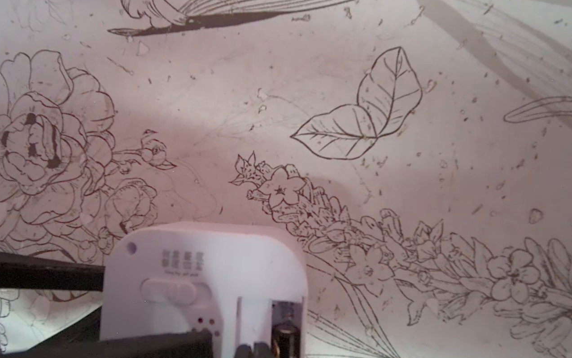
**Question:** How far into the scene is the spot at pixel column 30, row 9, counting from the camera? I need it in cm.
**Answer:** Somewhere near 16.6cm.

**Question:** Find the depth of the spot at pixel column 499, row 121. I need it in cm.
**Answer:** It's about 15.3cm away.

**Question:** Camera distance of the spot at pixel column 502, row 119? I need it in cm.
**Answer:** Roughly 15.3cm from the viewpoint.

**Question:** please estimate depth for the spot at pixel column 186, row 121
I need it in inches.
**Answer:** 6.2in or so.

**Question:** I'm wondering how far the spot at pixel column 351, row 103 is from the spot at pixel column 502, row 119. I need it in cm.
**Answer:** approx 6.8cm

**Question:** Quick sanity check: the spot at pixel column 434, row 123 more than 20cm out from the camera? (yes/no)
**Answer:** No.

